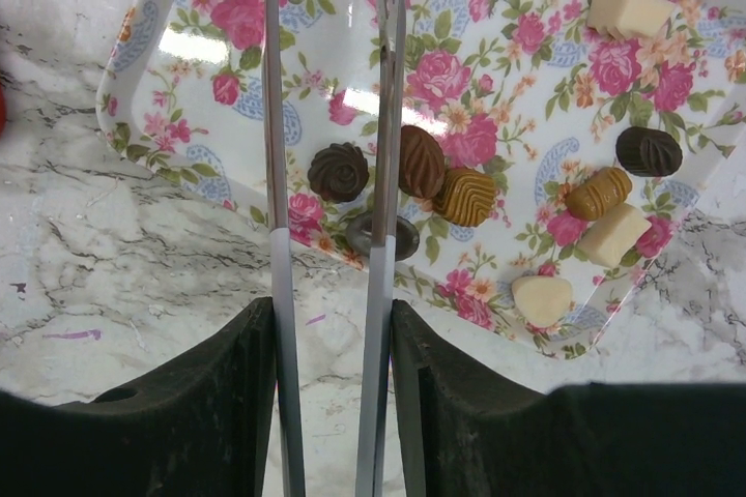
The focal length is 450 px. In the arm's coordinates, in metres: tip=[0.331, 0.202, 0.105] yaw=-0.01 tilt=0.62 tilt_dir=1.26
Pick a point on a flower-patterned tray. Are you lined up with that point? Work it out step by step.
Flower-patterned tray: pixel (177, 93)
Spot straight below the gripper: (308, 250)
Error right in the image ≈ -0.054 m
Error up in the image ≈ 0.072 m
Image right, in the arm's axes = (cos(yaw), sin(yaw)) = (cos(-0.01), sin(-0.01)) = (1.000, -0.010)
Image up, in the arm's axes = (-sin(yaw), cos(yaw)) = (0.010, 1.000)
Move = error right * image right + error up * image up = -0.054 * (1.000, -0.010) + 0.072 * (0.010, 1.000) = (-0.053, 0.073) m
Goal = tip + move = (0.331, 0.202) + (-0.053, 0.073) = (0.278, 0.275) m
Distance to move = sqrt((-0.053)^2 + 0.073^2) = 0.090 m
Lined up (within 0.02 m)? 0.090 >= 0.02, so no
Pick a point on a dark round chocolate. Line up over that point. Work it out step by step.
Dark round chocolate: pixel (339, 172)
Spot straight below the gripper: (308, 250)
Error right in the image ≈ 0.016 m
Error up in the image ≈ 0.036 m
Image right, in the arm's axes = (cos(yaw), sin(yaw)) = (cos(-0.01), sin(-0.01)) = (1.000, -0.010)
Image up, in the arm's axes = (-sin(yaw), cos(yaw)) = (0.010, 1.000)
Move = error right * image right + error up * image up = 0.016 * (1.000, -0.010) + 0.036 * (0.010, 1.000) = (0.016, 0.036) m
Goal = tip + move = (0.331, 0.202) + (0.016, 0.036) = (0.347, 0.238) m
Distance to move = sqrt(0.016^2 + 0.036^2) = 0.039 m
Lined up to begin with (within 0.02 m)? 0.039 >= 0.02, so no
